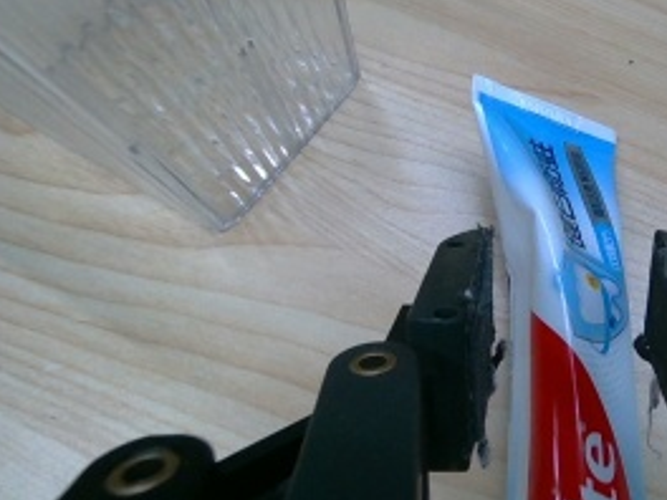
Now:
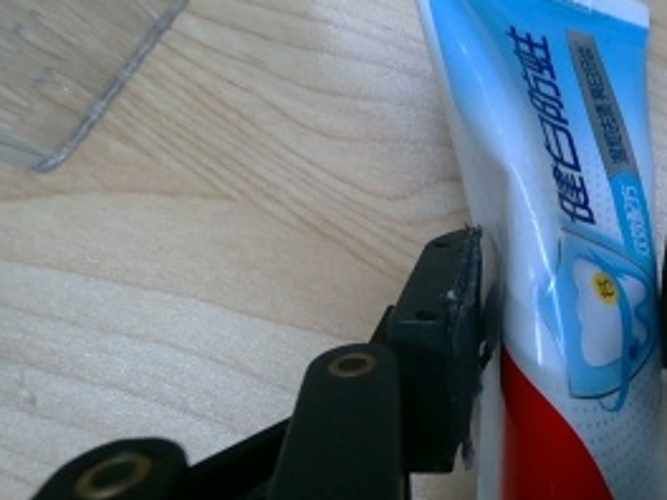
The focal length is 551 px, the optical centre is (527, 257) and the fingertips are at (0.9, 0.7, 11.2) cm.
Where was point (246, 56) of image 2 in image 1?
[353, 161]
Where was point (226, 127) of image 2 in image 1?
[338, 204]
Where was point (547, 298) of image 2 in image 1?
[556, 284]
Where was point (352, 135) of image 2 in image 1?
[420, 208]
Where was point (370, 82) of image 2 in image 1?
[433, 176]
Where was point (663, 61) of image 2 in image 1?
[626, 163]
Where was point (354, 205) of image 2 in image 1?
[422, 253]
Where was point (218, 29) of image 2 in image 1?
[336, 145]
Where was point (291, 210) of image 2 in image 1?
[380, 256]
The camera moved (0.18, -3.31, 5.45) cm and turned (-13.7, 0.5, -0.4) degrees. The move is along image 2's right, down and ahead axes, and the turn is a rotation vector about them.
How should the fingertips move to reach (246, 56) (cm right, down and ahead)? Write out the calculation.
Match in image 1: (353, 161)
Lens distortion: small
With the camera's turn undone = (353, 161) rotated by (13.7, -0.5, 0.4) degrees = (336, 15)
Disparity in x = 336 - 246 = 90 px
Pixels from centre = 336 - 527 = -191 px
Depth = (focal length * move right - pixels from centre * move ahead) / disparity = (551 * 0.18 - (-191) * 5.45) / 90 = (99.18 - (-1040.95)) / 90 = 1140.13 / 90 = 12.7 cm
Right of the camera = (x - centre x) * depth / focal length = (246 - 527) * 12.7 / 551 = -6.5 cm
Down from the camera = (y - centre y) * depth / focal length = (56 - 257) * 12.7 / 551 = -4.6 cm
Offset = (right, down, depth) - fingertips = (-6.5, -4.6, 12.7) - (0.9, 0.7, 11.2) = (-7.4, -5.3, 1.5) cm
If I closed now, would that point be between the fingertips? no
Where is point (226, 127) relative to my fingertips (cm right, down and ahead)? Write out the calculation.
Match in image 1: (338, 204)
Lens distortion: small
With the camera's turn undone = (338, 204) rotated by (13.7, -0.5, 0.4) degrees = (323, 63)
Disparity in x = 323 - 226 = 97 px
Pixels from centre = 323 - 527 = -204 px
Depth = (focal length * move right - pixels from centre * move ahead) / disparity = (551 * 0.18 - (-204) * 5.45) / 97 = (99.18 - (-1111.8)) / 97 = 1210.98 / 97 = 12.5 cm
Right of the camera = (x - centre x) * depth / focal length = (226 - 527) * 12.5 / 551 = -6.8 cm
Down from the camera = (y - centre y) * depth / focal length = (127 - 257) * 12.5 / 551 = -2.9 cm
Offset = (right, down, depth) - fingertips = (-6.8, -2.9, 12.5) - (0.9, 0.7, 11.2) = (-7.7, -3.6, 1.3) cm
If I closed now, would that point be between the fingertips? no
